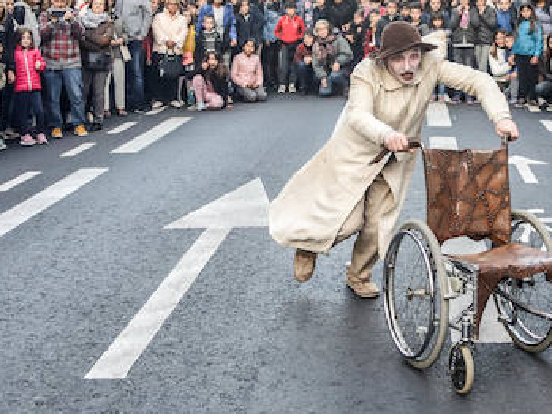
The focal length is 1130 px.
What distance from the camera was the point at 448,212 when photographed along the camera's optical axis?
589 cm

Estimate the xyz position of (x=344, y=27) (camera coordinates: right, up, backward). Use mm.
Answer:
(1267, 3346, -20905)

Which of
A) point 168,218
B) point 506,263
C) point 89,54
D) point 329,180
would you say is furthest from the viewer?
point 89,54

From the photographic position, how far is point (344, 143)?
22.5 feet

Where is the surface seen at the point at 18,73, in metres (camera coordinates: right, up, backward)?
(-3.35, 1.75, -14.89)

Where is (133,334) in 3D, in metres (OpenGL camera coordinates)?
(-0.81, -0.72, -6.64)

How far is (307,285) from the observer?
25.2 feet

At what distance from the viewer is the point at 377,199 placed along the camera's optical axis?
22.8ft

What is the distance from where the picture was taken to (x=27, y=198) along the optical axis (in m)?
11.2

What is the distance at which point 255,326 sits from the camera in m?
6.75

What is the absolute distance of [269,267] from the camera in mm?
8158

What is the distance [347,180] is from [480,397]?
5.93ft

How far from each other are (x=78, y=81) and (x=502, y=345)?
1094 centimetres

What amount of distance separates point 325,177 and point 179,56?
12465 mm

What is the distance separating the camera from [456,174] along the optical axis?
585 cm

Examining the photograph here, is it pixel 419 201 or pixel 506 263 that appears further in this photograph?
pixel 419 201

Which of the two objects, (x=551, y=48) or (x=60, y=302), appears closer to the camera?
(x=60, y=302)

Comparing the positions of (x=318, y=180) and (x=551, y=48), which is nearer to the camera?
(x=318, y=180)

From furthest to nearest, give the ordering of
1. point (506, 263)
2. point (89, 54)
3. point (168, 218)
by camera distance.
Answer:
point (89, 54) → point (168, 218) → point (506, 263)

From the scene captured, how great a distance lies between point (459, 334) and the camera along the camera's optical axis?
562cm

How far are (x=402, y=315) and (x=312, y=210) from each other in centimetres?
109

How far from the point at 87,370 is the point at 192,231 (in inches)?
135

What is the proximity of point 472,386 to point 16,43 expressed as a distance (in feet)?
34.6
